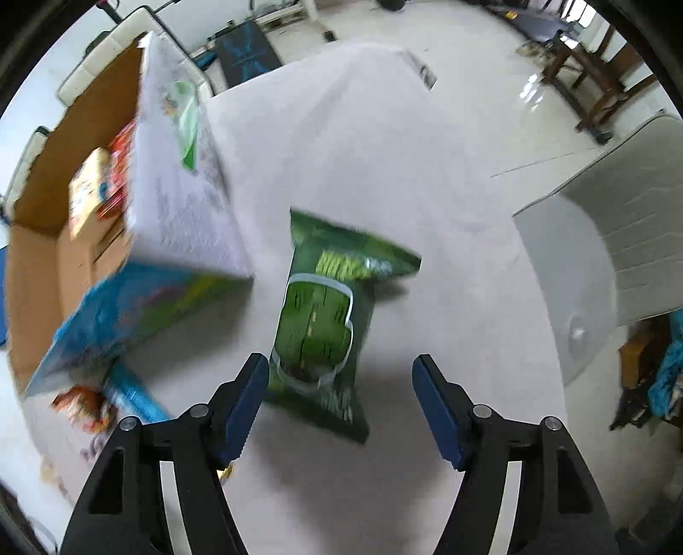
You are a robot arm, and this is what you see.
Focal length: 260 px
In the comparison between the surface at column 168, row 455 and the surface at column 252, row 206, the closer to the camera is the surface at column 168, row 455.
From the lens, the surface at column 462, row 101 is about 14.2 cm away.
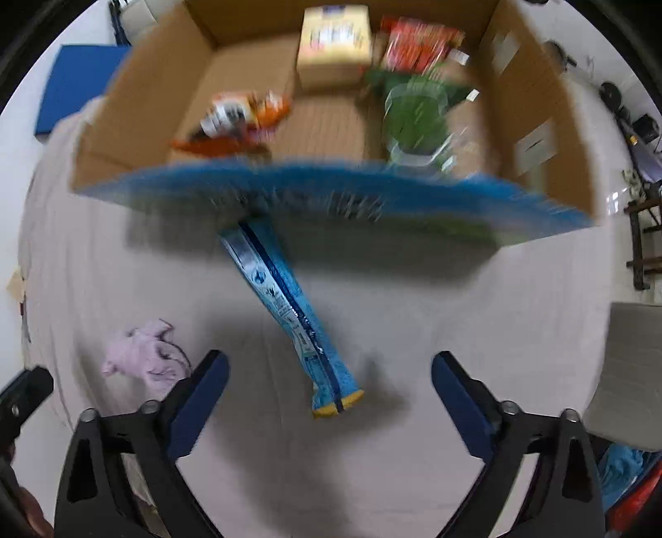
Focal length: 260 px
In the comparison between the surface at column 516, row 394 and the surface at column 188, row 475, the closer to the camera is the surface at column 516, row 394.
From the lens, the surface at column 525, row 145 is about 11.9 cm away.
